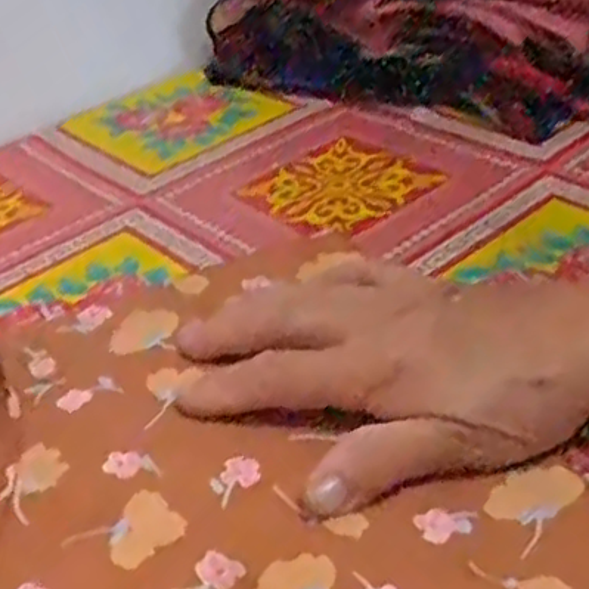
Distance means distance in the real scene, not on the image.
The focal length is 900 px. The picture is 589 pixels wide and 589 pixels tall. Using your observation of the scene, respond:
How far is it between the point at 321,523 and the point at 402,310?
0.286 ft

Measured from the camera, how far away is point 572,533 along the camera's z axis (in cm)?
28.4

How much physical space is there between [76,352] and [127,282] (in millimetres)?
55

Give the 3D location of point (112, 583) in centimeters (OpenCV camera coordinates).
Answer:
(-5.7, 9.1, 28.3)

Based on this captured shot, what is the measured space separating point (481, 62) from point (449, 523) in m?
0.297

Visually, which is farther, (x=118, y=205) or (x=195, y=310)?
(x=118, y=205)

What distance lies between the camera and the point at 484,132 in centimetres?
51.2

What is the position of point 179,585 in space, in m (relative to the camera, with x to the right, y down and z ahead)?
(-0.036, 0.090, 0.280)

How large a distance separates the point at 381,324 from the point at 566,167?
20.4 centimetres

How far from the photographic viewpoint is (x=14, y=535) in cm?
30.1

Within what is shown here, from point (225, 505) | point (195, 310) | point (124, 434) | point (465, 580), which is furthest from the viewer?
point (195, 310)

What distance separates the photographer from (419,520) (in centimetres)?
29.6

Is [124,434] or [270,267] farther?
[270,267]

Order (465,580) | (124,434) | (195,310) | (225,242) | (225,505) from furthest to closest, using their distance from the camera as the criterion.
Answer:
(225,242) > (195,310) > (124,434) > (225,505) > (465,580)

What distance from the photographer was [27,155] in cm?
55.1

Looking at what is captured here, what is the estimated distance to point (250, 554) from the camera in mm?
289

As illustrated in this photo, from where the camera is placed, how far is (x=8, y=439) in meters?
0.340

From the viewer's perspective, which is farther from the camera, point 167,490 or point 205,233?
point 205,233

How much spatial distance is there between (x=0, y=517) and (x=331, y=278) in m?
0.160

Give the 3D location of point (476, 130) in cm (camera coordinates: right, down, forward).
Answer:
(10.4, -9.4, 51.6)

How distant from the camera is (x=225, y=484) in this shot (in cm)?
31.5

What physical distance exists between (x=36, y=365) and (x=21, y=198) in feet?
0.540

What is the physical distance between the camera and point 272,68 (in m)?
0.578
